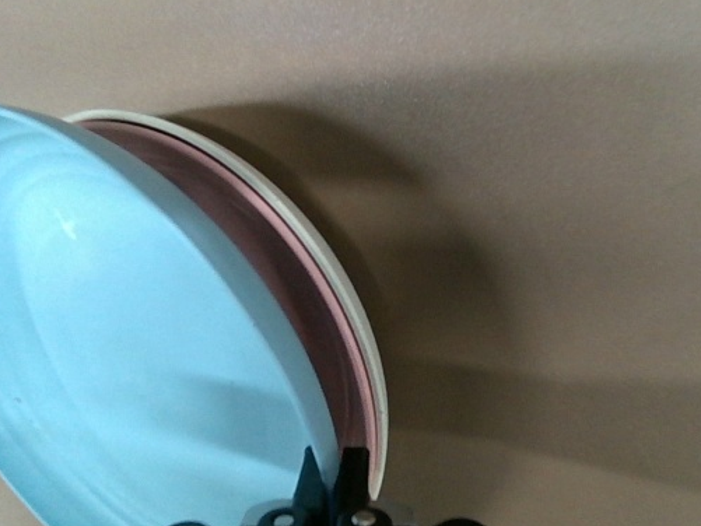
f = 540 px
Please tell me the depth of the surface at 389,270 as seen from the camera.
The camera is 7.4 inches from the surface at 389,270.

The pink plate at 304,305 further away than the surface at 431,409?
no

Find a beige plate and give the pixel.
361,323

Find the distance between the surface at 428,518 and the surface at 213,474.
Approximately 3.4 inches.

